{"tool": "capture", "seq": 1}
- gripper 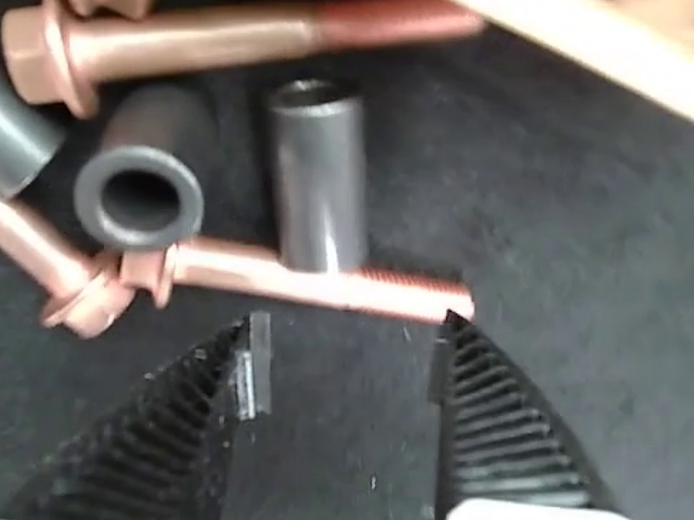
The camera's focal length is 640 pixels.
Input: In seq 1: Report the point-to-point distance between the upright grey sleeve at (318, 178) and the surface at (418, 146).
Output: 23 millimetres
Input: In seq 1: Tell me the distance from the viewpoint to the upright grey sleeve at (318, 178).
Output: 138 millimetres
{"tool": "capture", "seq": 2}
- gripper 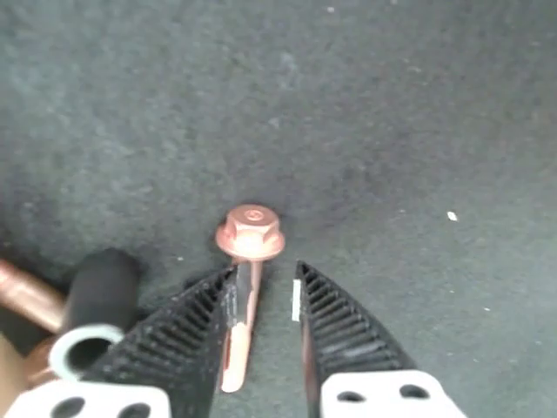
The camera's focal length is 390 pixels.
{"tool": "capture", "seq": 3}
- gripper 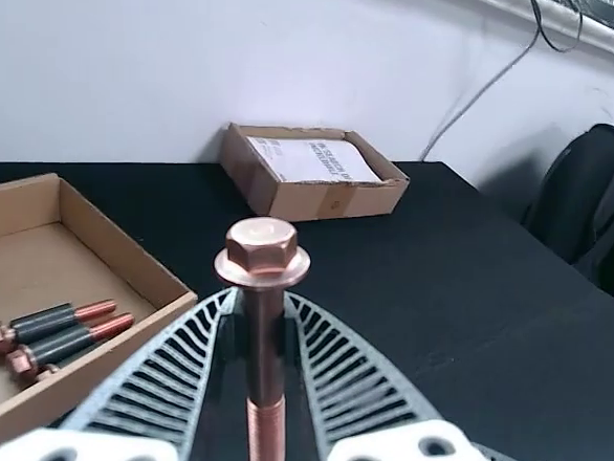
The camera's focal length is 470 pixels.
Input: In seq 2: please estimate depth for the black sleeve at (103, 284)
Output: 113 millimetres
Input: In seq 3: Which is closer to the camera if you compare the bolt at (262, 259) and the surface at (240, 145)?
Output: the bolt at (262, 259)
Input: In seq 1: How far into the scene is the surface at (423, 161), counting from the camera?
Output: 140 millimetres
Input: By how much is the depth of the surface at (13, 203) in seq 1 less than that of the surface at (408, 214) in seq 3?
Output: 514 millimetres
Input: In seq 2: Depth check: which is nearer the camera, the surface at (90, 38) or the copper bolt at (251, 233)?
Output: the surface at (90, 38)
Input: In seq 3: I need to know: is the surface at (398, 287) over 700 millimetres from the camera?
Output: no
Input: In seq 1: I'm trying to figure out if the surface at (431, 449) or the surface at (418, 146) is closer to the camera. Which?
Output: the surface at (418, 146)
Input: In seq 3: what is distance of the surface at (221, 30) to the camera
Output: 528 millimetres
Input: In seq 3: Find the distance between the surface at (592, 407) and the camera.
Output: 414 millimetres
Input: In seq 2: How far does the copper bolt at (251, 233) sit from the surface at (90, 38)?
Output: 65 millimetres
